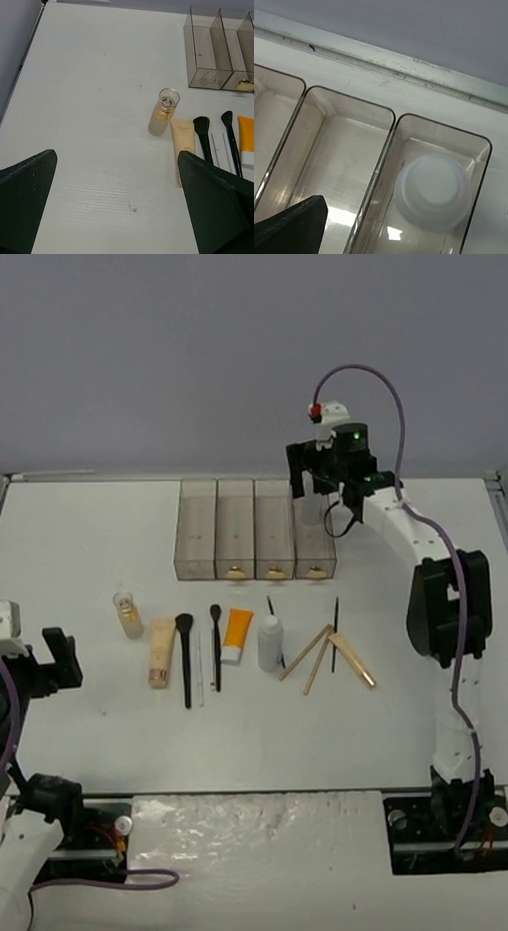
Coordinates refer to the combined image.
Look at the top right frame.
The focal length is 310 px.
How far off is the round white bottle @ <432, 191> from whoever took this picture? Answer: 136 mm
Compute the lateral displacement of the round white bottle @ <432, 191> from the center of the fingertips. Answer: right: 8 mm
